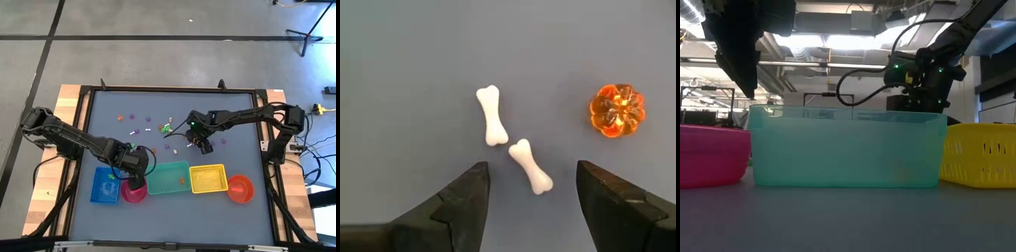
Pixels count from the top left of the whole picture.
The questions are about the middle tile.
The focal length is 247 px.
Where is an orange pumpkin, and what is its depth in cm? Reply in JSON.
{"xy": [617, 110], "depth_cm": 10.6}
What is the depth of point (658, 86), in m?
0.114
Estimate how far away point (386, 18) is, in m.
0.102
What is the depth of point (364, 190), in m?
0.104
